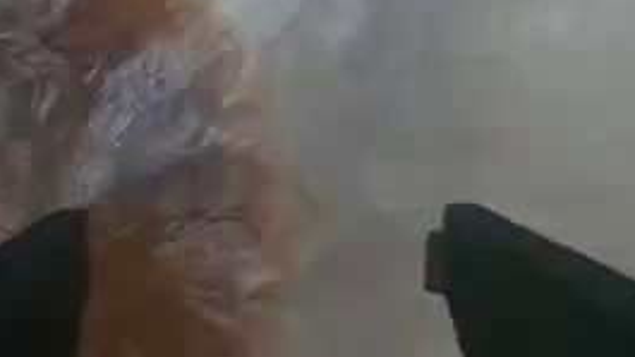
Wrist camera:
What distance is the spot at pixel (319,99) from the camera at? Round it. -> Somewhere near 21 cm.
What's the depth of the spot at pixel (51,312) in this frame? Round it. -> It's 8 cm away.
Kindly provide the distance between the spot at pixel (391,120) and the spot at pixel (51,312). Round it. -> 14 cm or so.
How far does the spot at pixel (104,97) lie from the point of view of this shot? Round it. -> I'd say 12 cm.
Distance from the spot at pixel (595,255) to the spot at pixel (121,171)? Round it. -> I'd say 15 cm.
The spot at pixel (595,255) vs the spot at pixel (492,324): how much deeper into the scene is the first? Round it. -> Something like 12 cm.
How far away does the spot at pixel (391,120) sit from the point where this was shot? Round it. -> The depth is 21 cm.
